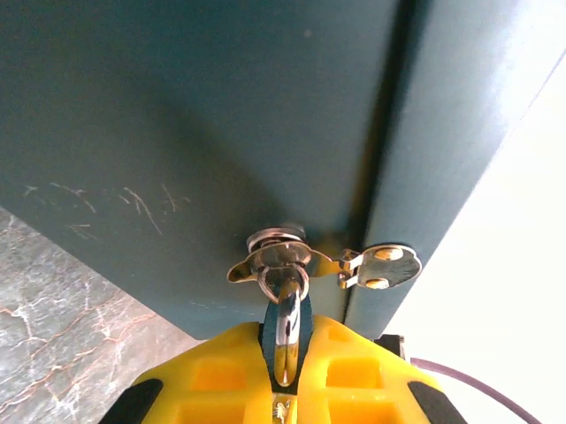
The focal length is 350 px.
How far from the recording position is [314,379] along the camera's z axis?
0.206ft

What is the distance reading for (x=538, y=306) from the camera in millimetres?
558

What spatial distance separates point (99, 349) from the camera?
15.1 centimetres

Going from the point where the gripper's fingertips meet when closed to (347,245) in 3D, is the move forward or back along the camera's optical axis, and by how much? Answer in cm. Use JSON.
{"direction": "back", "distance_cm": 1.9}

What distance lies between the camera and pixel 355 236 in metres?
0.07

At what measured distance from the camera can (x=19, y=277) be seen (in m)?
0.11

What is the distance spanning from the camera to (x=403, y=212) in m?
0.06

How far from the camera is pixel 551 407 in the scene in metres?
0.54

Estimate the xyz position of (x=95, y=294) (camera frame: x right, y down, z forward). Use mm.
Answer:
(-75, 33, 140)

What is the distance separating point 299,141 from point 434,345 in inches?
24.88

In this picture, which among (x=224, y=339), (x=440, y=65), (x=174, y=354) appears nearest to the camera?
(x=440, y=65)

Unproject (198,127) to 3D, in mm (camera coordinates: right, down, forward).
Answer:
(-11, -12, 49)

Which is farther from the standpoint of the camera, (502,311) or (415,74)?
(502,311)

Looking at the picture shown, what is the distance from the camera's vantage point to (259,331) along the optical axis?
84 mm

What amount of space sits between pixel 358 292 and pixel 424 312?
1.844 feet

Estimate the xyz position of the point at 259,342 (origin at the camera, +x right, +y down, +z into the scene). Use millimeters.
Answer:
(-4, 30, 80)

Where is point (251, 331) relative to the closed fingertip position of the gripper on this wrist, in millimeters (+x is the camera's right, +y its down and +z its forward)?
(-8, -6, -9)

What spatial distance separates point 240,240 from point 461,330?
621mm

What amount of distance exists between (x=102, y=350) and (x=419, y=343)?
21.95 inches

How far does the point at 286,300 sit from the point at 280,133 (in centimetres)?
3.1

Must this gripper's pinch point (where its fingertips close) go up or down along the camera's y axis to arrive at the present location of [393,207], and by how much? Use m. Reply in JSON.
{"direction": "up", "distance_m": 0.036}

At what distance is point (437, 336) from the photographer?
581mm

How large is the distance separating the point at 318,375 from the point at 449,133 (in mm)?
48

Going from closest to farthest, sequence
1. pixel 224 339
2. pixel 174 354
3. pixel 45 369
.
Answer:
pixel 224 339 → pixel 45 369 → pixel 174 354

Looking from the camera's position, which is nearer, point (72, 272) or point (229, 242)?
point (229, 242)

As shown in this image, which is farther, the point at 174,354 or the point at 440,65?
the point at 174,354

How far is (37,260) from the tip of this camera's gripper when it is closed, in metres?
0.08
